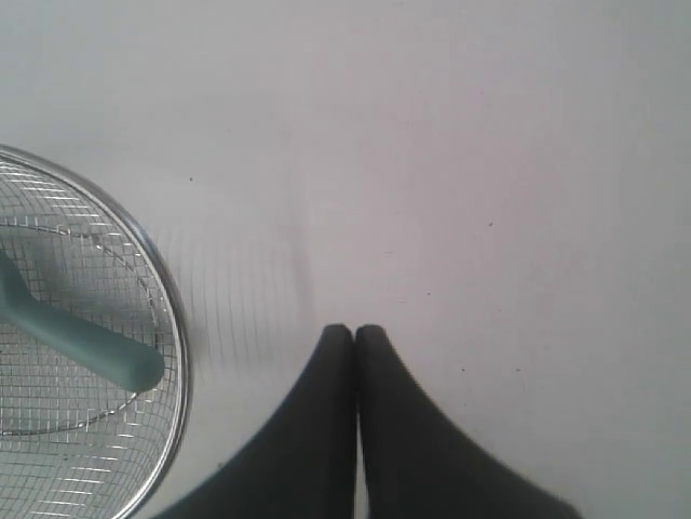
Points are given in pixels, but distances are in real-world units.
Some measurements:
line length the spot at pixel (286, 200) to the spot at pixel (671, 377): 8 inches
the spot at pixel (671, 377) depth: 10 inches
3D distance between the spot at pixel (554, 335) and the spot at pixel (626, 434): 2 inches
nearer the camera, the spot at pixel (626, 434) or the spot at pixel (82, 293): the spot at pixel (626, 434)
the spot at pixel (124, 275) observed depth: 12 inches
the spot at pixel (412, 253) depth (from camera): 11 inches
